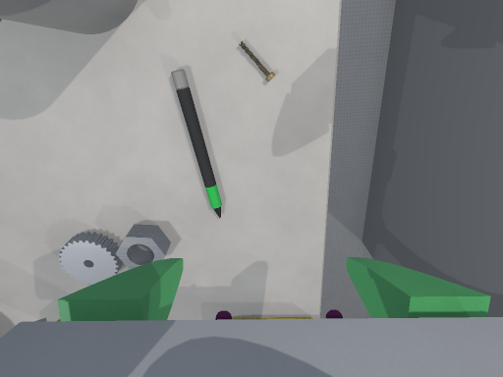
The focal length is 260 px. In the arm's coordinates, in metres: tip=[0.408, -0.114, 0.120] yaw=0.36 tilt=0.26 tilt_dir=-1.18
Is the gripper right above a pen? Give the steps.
Pen: pixel (196, 138)
Where the gripper would land: (256, 184)
Error right in the picture: about -0.048 m
Error up in the picture: about 0.043 m
Picture right, in the arm's axes = (cos(yaw), sin(yaw)) = (cos(0.36), sin(0.36)) = (0.936, 0.352)
Picture up, in the arm's axes = (-sin(yaw), cos(yaw)) = (-0.352, 0.936)
Move = error right * picture right + error up * picture up = -0.048 * (0.936, 0.352) + 0.043 * (-0.352, 0.936) = (-0.060, 0.023) m
Goal = tip + move = (0.408, -0.114) + (-0.060, 0.023) = (0.348, -0.091) m
Distance to move = sqrt((-0.060)^2 + 0.023^2) = 0.064 m
Lined up (within 0.02 m)? 0.064 >= 0.02, so no
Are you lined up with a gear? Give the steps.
Gear: pixel (90, 257)
Where the gripper would land: (256, 184)
Error right in the picture: about -0.154 m
Error up in the picture: about -0.069 m
Picture right, in the arm's axes = (cos(yaw), sin(yaw)) = (cos(0.36), sin(0.36)) = (0.936, 0.352)
Picture up, in the arm's axes = (-sin(yaw), cos(yaw)) = (-0.352, 0.936)
Move = error right * picture right + error up * picture up = -0.154 * (0.936, 0.352) + (-0.069) * (-0.352, 0.936) = (-0.120, -0.119) m
Goal = tip + move = (0.408, -0.114) + (-0.120, -0.119) = (0.288, -0.233) m
Distance to move = sqrt((-0.120)^2 + (-0.119)^2) = 0.169 m
Lined up (within 0.02 m)? 0.169 >= 0.02, so no
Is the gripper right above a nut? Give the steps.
Nut: pixel (142, 237)
Where the gripper would land: (256, 184)
Error right in the picture: about -0.100 m
Error up in the picture: about -0.042 m
Picture right, in the arm's axes = (cos(yaw), sin(yaw)) = (cos(0.36), sin(0.36)) = (0.936, 0.352)
Picture up, in the arm's axes = (-sin(yaw), cos(yaw)) = (-0.352, 0.936)
Move = error right * picture right + error up * picture up = -0.100 * (0.936, 0.352) + (-0.042) * (-0.352, 0.936) = (-0.079, -0.075) m
Goal = tip + move = (0.408, -0.114) + (-0.079, -0.075) = (0.329, -0.189) m
Distance to move = sqrt((-0.079)^2 + (-0.075)^2) = 0.109 m
Lined up (within 0.02 m)? 0.109 >= 0.02, so no
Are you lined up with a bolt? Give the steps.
Bolt: pixel (257, 62)
Where the gripper would land: (256, 184)
Error right in the picture: about -0.002 m
Error up in the picture: about 0.097 m
Picture right, in the arm's axes = (cos(yaw), sin(yaw)) = (cos(0.36), sin(0.36)) = (0.936, 0.352)
Picture up, in the arm's axes = (-sin(yaw), cos(yaw)) = (-0.352, 0.936)
Move = error right * picture right + error up * picture up = -0.002 * (0.936, 0.352) + 0.097 * (-0.352, 0.936) = (-0.036, 0.090) m
Goal = tip + move = (0.408, -0.114) + (-0.036, 0.090) = (0.372, -0.024) m
Distance to move = sqrt((-0.036)^2 + 0.090^2) = 0.097 m
Lined up (within 0.02 m)? 0.097 >= 0.02, so no
